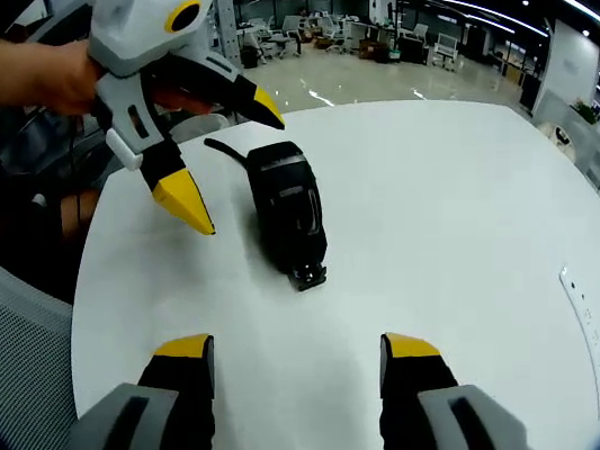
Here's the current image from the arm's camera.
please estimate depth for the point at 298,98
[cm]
238.6 cm
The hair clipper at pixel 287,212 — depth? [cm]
15.7 cm
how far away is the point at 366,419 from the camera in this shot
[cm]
12.0 cm
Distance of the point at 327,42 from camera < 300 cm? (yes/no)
no
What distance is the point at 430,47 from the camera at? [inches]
140.9 in
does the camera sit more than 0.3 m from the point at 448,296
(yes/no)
no
